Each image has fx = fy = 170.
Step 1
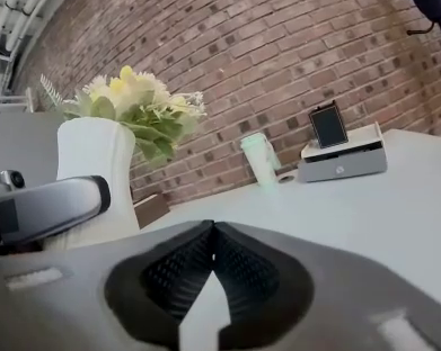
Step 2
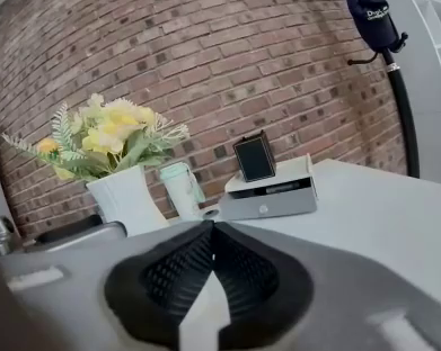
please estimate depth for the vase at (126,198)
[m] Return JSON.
{"estimate_m": 0.190}

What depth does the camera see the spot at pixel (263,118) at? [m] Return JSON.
{"estimate_m": 0.602}

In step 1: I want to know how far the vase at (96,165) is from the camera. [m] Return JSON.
{"estimate_m": 0.109}

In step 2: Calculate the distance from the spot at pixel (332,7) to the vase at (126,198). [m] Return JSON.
{"estimate_m": 1.103}

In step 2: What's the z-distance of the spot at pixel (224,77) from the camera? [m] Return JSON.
{"estimate_m": 0.555}

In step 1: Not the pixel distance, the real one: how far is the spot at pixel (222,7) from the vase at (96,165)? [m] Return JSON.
{"estimate_m": 0.808}

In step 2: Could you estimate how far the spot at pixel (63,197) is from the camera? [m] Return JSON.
{"estimate_m": 0.614}

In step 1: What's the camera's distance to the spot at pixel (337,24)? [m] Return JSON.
{"estimate_m": 0.438}

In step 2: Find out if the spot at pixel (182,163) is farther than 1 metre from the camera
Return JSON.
{"estimate": false}

